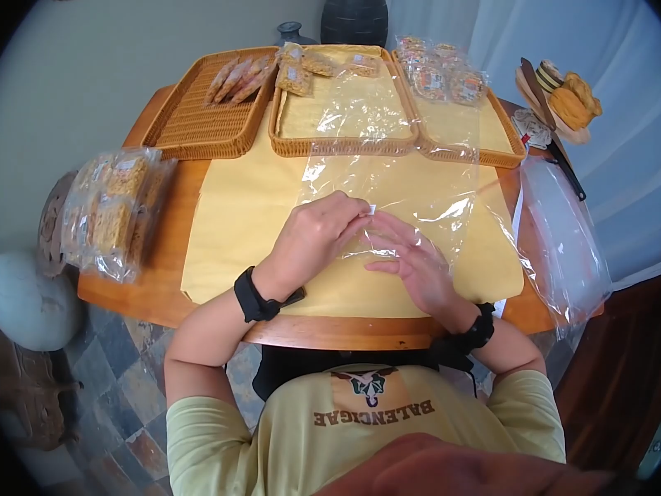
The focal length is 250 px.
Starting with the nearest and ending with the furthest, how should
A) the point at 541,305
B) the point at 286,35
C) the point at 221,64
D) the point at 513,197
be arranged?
the point at 541,305
the point at 513,197
the point at 221,64
the point at 286,35

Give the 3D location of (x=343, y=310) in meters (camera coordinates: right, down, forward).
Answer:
(0.017, 0.082, 0.329)

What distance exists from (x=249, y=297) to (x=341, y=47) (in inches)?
22.88

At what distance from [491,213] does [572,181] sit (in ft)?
1.081

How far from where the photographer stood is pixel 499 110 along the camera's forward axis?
1.350 ft

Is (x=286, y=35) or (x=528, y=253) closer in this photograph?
(x=528, y=253)

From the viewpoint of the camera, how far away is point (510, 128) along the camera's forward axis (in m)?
0.396

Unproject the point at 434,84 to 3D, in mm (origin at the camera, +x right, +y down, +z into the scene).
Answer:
(213, -339, 412)

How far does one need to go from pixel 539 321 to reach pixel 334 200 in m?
0.391

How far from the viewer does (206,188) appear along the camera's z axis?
0.367 meters

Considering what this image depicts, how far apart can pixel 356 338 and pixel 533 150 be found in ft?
1.857

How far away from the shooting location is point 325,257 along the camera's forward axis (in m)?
0.242

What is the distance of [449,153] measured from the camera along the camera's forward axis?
14.68 inches

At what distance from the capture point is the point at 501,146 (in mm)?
396

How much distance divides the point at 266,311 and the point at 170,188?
1.045 ft

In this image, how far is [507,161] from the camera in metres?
0.376

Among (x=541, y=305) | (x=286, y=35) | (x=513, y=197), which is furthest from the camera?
(x=286, y=35)

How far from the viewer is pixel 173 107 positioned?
0.441 metres

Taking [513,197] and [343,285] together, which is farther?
[513,197]

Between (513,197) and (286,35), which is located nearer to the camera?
(513,197)

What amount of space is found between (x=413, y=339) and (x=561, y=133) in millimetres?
478

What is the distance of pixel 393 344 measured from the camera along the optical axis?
0.315m

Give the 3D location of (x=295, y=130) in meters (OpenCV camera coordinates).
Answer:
(-0.063, -0.205, 0.406)
